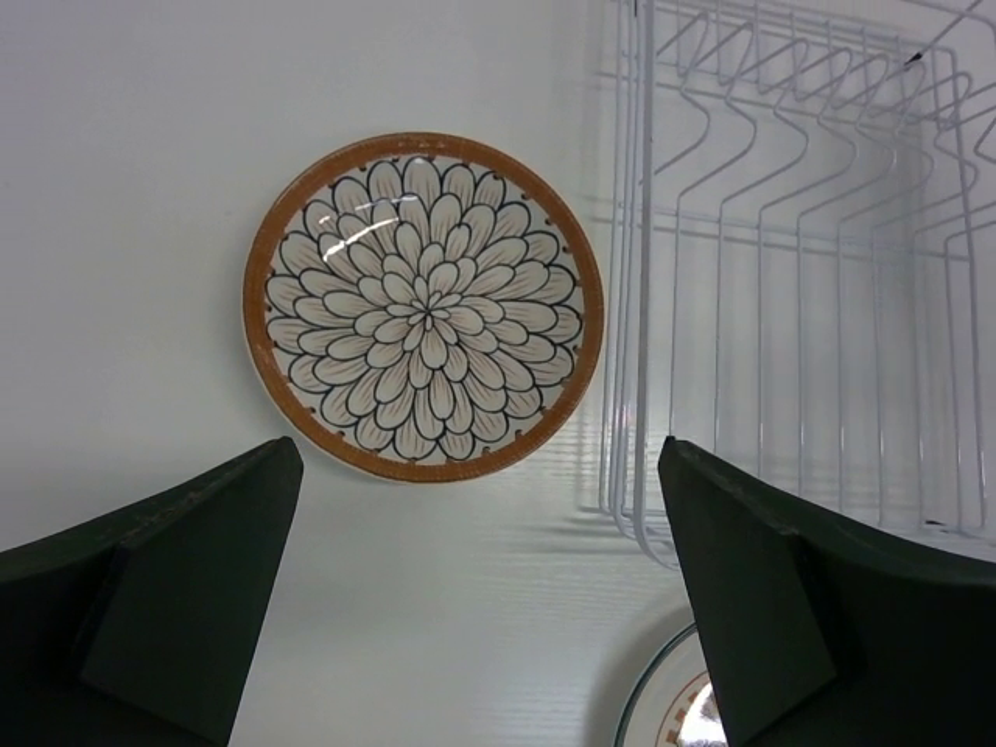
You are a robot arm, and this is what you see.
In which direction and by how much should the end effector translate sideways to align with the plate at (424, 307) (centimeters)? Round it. 4 cm to the left to line up with the plate at (424, 307).
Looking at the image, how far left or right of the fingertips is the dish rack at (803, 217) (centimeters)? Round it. 23 cm to the right to line up with the dish rack at (803, 217).
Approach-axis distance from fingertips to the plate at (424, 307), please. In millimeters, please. The plate at (424, 307) is 189 mm ahead.
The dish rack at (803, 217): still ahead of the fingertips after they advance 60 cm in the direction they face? No.
